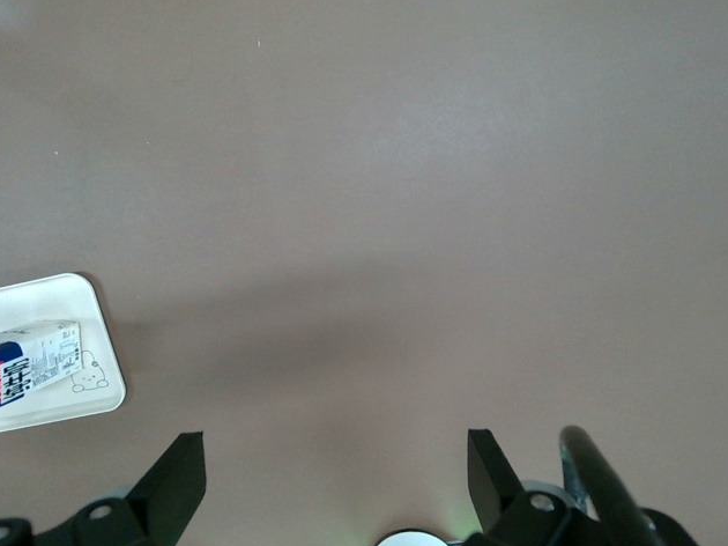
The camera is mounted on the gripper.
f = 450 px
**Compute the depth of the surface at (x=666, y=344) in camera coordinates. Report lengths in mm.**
632mm

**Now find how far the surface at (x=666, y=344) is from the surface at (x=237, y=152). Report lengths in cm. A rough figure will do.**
66cm

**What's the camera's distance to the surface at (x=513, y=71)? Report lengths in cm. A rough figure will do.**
58cm

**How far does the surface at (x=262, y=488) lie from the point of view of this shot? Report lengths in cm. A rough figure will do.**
70cm

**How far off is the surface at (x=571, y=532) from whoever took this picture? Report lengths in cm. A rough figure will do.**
10cm

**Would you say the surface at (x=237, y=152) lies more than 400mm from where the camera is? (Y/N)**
Y

